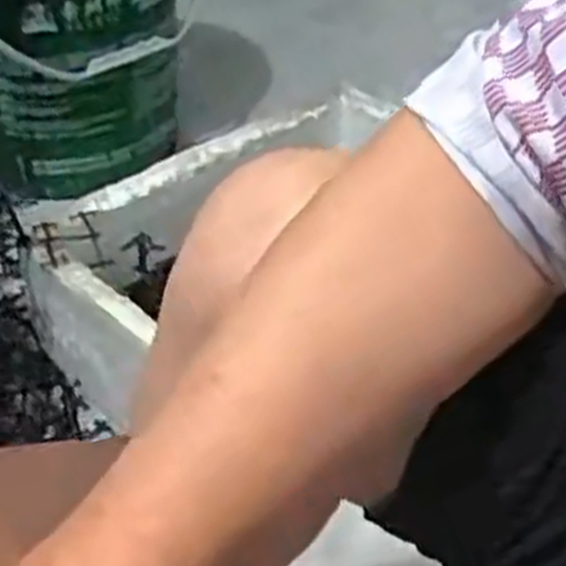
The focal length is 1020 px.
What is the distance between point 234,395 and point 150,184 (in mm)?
666

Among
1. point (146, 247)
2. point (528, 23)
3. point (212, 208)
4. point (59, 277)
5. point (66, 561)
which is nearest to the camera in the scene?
point (66, 561)

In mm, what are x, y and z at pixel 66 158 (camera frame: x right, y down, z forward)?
(-246, -141, 1150)

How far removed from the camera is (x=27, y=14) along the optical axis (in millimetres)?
1016

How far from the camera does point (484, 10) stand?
1.77 m

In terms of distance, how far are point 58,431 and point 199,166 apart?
28.4 centimetres

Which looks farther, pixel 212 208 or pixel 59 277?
pixel 59 277

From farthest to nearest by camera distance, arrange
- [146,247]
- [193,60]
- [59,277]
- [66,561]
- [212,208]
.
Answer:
[193,60], [146,247], [59,277], [212,208], [66,561]

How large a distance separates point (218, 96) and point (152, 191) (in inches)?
12.94

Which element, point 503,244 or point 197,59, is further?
point 197,59

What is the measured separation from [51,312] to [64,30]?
319 mm

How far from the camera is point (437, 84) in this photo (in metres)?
0.33

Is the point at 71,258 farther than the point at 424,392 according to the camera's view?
Yes

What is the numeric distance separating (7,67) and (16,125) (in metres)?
0.07

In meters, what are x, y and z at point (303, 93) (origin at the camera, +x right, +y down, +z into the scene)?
(0.029, -0.270, 1.453)

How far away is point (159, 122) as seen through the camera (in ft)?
3.90

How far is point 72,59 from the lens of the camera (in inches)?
41.27

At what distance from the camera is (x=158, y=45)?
1090 millimetres

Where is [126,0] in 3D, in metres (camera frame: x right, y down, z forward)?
(-0.156, -0.281, 1.011)

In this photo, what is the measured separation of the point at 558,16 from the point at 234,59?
0.97m

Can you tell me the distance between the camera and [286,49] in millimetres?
1428

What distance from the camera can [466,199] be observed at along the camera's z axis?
317 mm

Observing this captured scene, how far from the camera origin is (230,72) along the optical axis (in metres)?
1.24
